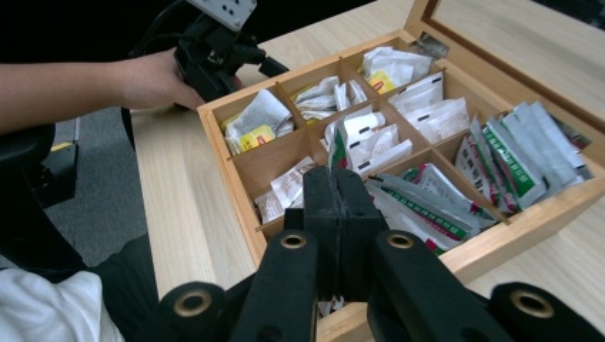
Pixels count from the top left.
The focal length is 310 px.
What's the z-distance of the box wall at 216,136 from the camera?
Approximately 26.6 centimetres
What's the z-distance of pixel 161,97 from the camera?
Approximately 33.9 centimetres
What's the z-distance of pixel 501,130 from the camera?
Approximately 21.8 centimetres
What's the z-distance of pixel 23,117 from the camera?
Approximately 32.0 centimetres
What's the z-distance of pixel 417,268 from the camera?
Approximately 6.2 centimetres
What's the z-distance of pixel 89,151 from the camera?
Approximately 128.8 centimetres
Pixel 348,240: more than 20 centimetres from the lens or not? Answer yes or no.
No
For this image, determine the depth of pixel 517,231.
Approximately 18.3 centimetres
